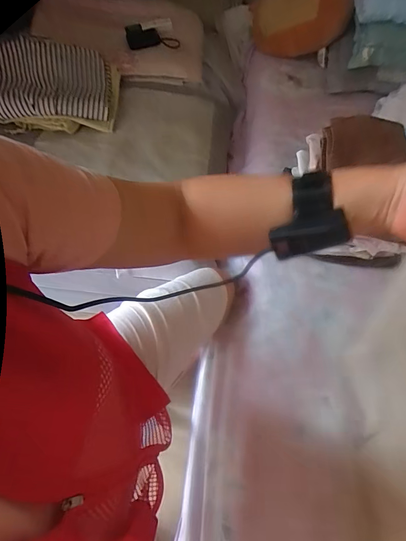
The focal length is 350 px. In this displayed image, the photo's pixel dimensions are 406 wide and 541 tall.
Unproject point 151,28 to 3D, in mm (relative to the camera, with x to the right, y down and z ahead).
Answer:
(-175, -827, 1172)

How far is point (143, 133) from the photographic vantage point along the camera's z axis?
98.8cm

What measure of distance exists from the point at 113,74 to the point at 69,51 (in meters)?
0.138

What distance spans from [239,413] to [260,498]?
0.145 metres

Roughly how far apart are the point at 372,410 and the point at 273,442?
0.185m

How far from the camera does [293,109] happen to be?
1134mm

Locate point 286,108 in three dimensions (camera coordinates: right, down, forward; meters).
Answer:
(0.280, -0.543, 1.146)

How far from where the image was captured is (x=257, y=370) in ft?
2.357

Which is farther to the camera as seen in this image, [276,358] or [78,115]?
[78,115]

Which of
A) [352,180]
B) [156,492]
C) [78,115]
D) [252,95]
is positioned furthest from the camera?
[252,95]

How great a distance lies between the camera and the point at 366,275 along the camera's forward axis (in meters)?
0.780

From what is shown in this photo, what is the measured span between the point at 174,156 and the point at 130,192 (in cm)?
67.5

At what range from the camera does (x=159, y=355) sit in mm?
658

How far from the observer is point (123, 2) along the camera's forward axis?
1.310 metres

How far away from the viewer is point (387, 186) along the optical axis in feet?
0.994

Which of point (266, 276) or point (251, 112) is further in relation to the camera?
point (251, 112)

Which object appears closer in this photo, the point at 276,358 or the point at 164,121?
the point at 276,358

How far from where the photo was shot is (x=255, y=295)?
782 mm

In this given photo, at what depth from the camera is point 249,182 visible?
1.169 feet

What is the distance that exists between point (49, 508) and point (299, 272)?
0.639m

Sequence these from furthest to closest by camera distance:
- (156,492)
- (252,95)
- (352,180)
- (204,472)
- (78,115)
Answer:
(252,95), (78,115), (204,472), (156,492), (352,180)

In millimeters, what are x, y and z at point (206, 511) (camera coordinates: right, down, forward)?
(6, 451, 651)

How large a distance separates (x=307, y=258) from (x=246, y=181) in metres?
0.490
